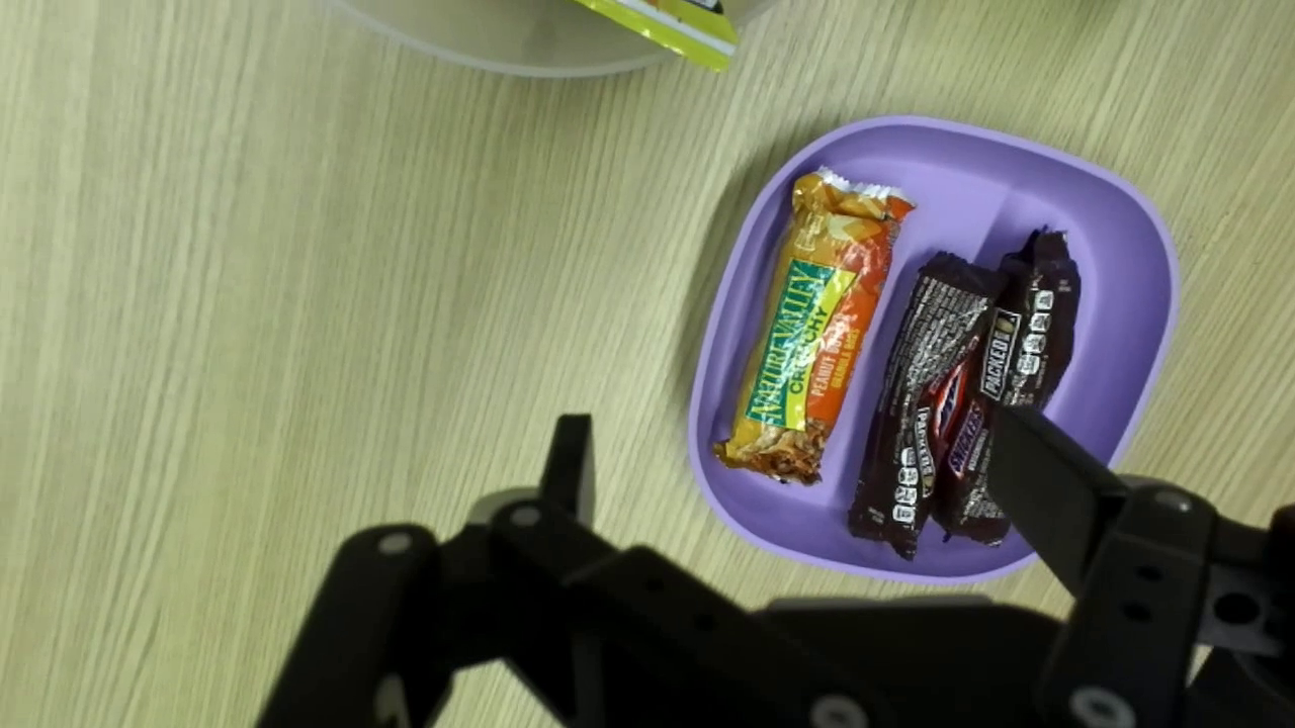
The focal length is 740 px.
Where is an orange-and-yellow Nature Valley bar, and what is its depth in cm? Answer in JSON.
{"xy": [809, 334], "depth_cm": 28.5}
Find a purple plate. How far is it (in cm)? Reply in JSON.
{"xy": [951, 206], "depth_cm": 30.3}
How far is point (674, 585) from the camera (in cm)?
8.9
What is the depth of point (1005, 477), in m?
0.153
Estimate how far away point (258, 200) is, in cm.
28.3
